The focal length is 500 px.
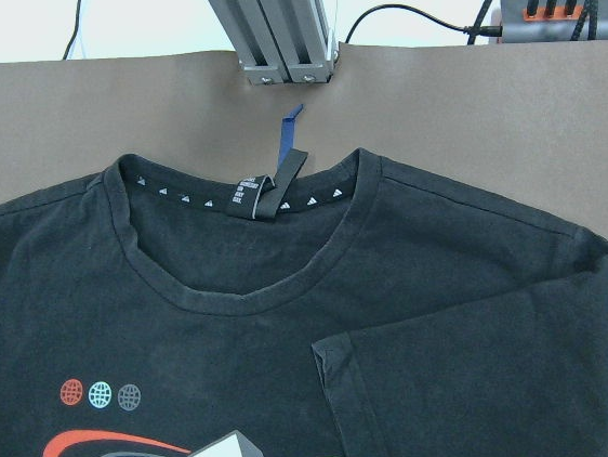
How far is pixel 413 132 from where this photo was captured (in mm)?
360

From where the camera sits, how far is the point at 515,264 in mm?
321

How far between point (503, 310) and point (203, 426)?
20.9 centimetres

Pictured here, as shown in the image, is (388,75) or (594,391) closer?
(594,391)

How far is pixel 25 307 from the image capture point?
14.98 inches

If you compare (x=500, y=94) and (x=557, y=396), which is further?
(x=500, y=94)

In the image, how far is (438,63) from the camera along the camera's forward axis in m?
0.368

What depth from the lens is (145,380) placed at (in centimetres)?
35.0

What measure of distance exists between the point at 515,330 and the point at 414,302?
6.2 centimetres

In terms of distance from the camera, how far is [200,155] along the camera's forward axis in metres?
0.388

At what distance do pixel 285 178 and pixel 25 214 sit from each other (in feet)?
0.708

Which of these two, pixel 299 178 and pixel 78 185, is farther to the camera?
pixel 78 185

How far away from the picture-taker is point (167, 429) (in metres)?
0.339

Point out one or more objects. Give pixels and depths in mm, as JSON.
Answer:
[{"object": "aluminium post", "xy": [280, 21], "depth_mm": 314}]

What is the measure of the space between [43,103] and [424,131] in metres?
0.323

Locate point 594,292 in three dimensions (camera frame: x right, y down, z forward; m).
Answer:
(0.168, 0.037, 0.294)

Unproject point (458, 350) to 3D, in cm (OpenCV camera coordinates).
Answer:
(9.6, 7.6, 31.5)

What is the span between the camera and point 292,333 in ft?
1.111
